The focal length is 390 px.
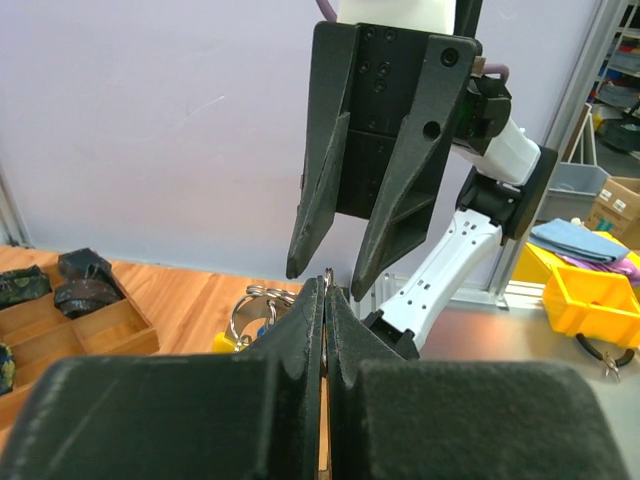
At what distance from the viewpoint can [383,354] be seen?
0.079m

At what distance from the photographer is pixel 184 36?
61.2cm

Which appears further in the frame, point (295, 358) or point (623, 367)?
point (623, 367)

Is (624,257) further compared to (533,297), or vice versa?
(624,257)

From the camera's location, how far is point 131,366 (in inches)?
1.35

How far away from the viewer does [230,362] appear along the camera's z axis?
35 millimetres

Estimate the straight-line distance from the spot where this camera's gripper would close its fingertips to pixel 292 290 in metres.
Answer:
0.624

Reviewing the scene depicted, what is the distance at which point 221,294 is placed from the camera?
726 mm

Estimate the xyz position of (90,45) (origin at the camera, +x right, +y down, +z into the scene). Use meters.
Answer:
(-0.384, -0.323, 0.629)

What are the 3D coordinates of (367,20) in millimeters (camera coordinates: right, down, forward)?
(20, -110, 191)

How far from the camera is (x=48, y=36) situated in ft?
2.057

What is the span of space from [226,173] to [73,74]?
298 millimetres

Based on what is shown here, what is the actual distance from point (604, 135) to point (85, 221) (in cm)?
556.6

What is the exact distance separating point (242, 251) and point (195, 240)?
100mm

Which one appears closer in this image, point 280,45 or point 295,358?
point 295,358

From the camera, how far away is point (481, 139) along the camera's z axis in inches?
12.51

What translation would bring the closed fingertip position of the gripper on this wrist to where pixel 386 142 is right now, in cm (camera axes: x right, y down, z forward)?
(3.2, -7.1, 5.5)

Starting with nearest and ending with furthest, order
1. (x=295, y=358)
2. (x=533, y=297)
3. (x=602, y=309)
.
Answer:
(x=295, y=358) → (x=602, y=309) → (x=533, y=297)

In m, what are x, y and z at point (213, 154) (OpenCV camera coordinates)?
(-0.206, -0.163, 0.712)

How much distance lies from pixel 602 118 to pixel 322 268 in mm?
5698

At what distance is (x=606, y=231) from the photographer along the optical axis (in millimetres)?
1385

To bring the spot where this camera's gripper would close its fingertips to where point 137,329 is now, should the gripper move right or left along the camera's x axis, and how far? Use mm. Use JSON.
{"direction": "left", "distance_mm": 302}

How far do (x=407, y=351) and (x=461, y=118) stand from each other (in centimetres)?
27.0

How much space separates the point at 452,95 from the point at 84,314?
0.616 metres

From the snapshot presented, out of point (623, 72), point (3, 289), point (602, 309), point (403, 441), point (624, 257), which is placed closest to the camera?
point (403, 441)

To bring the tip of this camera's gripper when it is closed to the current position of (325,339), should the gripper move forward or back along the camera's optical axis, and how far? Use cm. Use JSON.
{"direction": "back", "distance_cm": 5.8}

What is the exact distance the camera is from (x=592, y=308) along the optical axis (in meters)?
0.655
